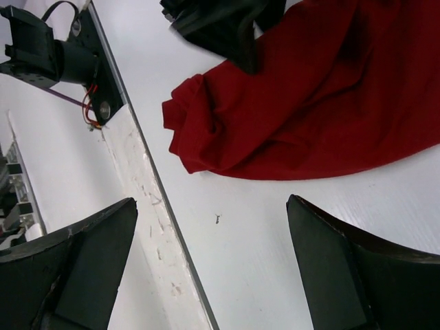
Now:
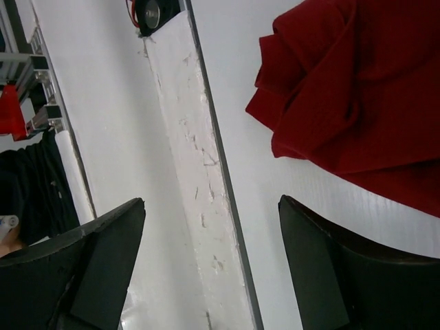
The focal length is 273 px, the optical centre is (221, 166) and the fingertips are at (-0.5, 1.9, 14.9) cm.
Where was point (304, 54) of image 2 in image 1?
[184, 104]
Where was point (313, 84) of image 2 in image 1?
[190, 117]
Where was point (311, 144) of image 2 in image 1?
[197, 150]
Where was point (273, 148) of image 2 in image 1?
[184, 164]
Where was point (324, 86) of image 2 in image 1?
[196, 117]
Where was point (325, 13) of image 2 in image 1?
[190, 83]
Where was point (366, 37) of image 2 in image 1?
[213, 91]
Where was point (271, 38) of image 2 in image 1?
[169, 101]
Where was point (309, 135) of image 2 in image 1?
[195, 146]
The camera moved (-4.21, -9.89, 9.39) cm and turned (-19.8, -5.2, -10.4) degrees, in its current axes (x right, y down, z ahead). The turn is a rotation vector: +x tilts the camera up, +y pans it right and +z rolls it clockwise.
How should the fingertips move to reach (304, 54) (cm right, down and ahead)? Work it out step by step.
Same point in image 1: (184, 104)
Lens distortion: small
Corrected for the turn = (184, 104) rotated by (19.8, 5.2, 10.4) degrees = (228, -12)
Parallax in x = 228 - 304 = -76 px
Pixels from centre = 228 - 221 = 7 px
Depth = (focal length * move right - pixels from centre * move ahead) / parallax = (273 * (-4.21) - 7 * 9.39) / (-76) = (-1149.33 - 65.73) / (-76) = -1215.06 / (-76) = 16.0 cm
Right of the camera = (x - centre x) * depth / focal length = (304 - 221) * 16.0 / 273 = 4.9 cm
Down from the camera = (y - centre y) * depth / focal length = (54 - 166) * 16.0 / 273 = -6.6 cm
From the fingertips = (right, down, depth) - fingertips = (4.9, -6.6, 16.0) - (-0.5, 1.9, 14.9) = (5.4, -8.5, 1.1) cm
Would the fingertips close on that exact spot? no
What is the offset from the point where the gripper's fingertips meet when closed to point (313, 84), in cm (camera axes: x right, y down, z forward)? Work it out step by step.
Same point in image 1: (190, 117)
Lens distortion: small
Corrected for the turn = (190, 117) rotated by (19.8, 5.2, 10.4) degrees = (232, 6)
Parallax in x = 232 - 313 = -81 px
Pixels from centre = 232 - 221 = 11 px
Depth = (focal length * move right - pixels from centre * move ahead) / parallax = (273 * (-4.21) - 11 * 9.39) / (-81) = (-1149.33 - 103.29) / (-81) = -1252.62 / (-81) = 15.5 cm
Right of the camera = (x - centre x) * depth / focal length = (313 - 221) * 15.5 / 273 = 5.2 cm
Down from the camera = (y - centre y) * depth / focal length = (84 - 166) * 15.5 / 273 = -4.7 cm
From the fingertips = (right, down, depth) - fingertips = (5.2, -4.7, 15.5) - (-0.5, 1.9, 14.9) = (5.7, -6.6, 0.6) cm
Would the fingertips close on that exact spot? no
